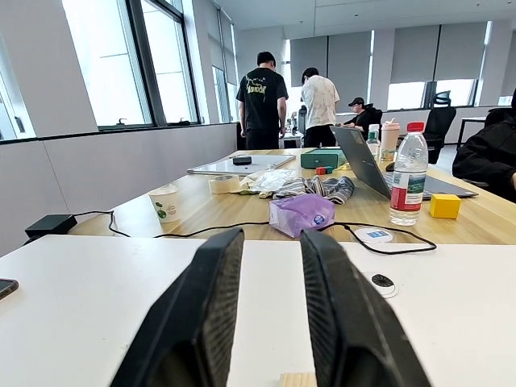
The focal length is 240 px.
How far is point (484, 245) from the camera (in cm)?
43.6
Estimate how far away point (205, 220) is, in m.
0.668
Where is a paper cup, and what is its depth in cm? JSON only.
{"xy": [164, 197], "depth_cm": 64.5}
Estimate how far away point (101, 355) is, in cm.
27.2
